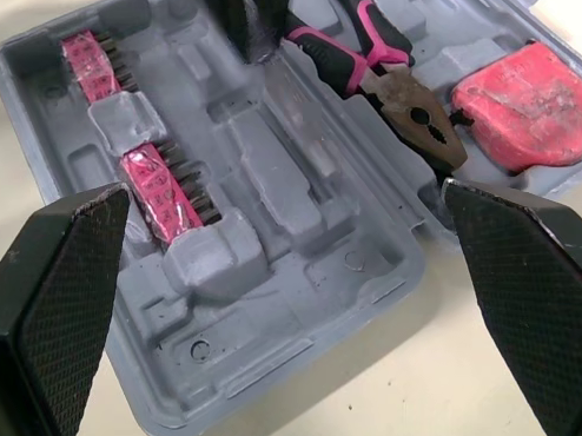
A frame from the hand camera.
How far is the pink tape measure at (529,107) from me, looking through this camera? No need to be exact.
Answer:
0.20 meters
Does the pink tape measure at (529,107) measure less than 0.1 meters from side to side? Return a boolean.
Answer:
true
